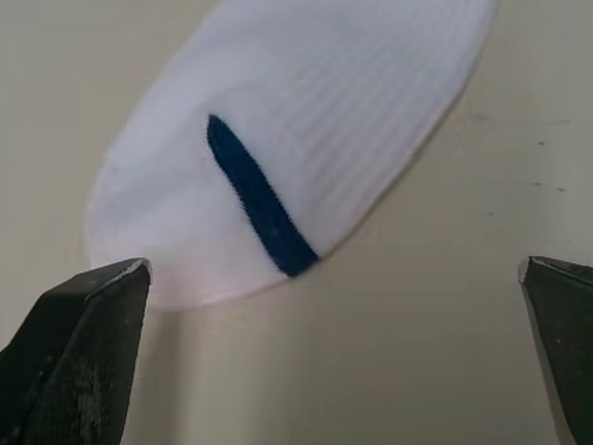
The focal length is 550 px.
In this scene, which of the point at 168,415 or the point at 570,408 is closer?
the point at 570,408

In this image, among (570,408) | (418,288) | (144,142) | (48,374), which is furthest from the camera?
(144,142)

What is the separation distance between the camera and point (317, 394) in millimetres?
106

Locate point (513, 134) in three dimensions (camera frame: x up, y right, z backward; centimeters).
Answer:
(1.9, 4.7, -12.0)

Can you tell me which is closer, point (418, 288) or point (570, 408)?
point (570, 408)

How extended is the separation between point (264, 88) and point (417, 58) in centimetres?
3.8

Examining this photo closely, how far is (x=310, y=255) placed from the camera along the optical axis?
117 mm

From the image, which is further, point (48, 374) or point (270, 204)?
point (270, 204)

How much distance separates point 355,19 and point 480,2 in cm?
3.2

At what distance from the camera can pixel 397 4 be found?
14.2 cm

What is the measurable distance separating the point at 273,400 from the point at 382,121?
0.213 ft

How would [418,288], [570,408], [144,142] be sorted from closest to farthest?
[570,408] < [418,288] < [144,142]

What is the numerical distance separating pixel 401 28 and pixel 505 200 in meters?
0.05

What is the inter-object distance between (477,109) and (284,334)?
66mm

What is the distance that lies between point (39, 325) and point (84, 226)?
0.07m

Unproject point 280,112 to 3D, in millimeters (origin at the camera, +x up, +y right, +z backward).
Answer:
(25, -4, -127)

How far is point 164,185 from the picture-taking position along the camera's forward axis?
12.9cm

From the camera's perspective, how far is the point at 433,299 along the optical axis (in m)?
0.11

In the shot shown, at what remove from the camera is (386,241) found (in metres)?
0.12

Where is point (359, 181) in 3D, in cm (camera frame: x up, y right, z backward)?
(0.9, 1.4, -12.0)

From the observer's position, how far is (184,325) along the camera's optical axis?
0.395 feet

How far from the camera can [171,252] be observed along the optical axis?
0.12 metres

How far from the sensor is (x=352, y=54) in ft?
0.44
